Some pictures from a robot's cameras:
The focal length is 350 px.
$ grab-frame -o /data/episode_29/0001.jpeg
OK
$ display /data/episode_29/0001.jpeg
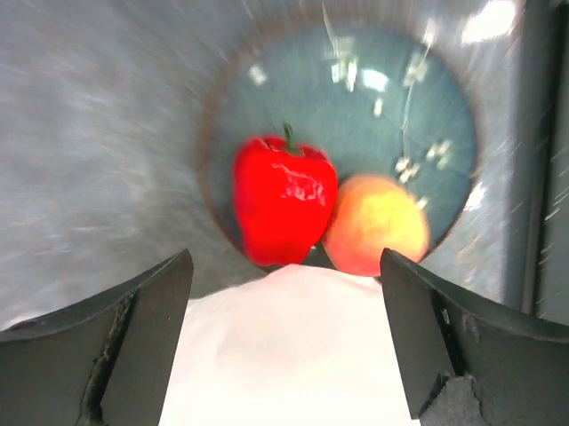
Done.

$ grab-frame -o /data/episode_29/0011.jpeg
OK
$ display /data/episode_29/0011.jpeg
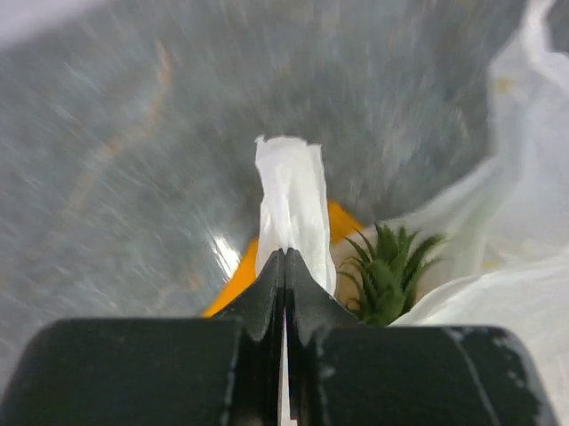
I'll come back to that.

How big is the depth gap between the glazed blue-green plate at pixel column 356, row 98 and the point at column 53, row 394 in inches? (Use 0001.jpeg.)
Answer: 8.2in
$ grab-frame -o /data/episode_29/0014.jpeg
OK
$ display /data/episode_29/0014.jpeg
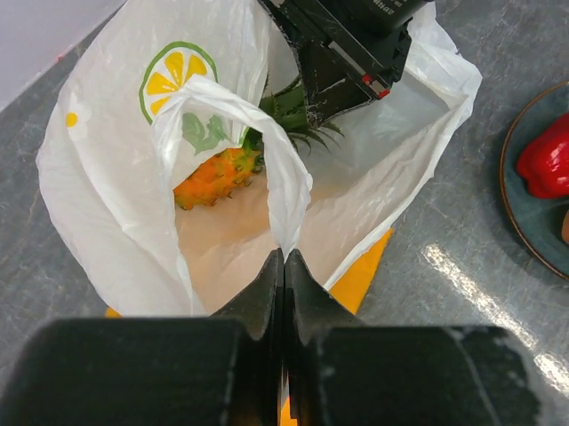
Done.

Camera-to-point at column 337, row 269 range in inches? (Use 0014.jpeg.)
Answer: 7.6in
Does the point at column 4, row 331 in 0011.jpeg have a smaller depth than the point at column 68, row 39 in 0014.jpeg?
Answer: Yep
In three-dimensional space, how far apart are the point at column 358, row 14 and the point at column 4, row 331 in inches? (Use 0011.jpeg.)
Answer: 18.3in
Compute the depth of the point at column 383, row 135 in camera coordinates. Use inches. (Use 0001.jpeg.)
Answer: 11.0in
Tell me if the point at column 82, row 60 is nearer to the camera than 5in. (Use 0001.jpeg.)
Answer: Nope
